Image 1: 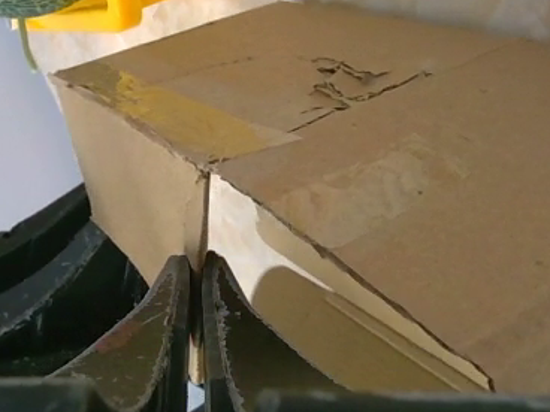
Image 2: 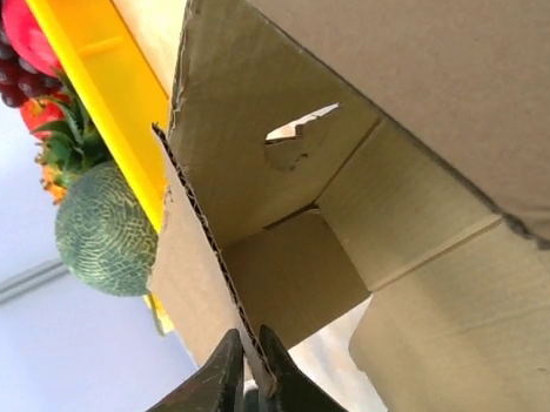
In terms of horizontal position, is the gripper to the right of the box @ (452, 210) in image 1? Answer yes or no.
no

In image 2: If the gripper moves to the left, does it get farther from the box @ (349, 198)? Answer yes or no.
yes

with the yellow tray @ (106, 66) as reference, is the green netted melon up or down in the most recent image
down

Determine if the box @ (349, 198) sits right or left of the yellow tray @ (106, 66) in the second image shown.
right

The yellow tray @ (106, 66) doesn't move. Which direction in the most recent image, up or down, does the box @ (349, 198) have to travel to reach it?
up

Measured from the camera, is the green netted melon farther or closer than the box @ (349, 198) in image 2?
farther

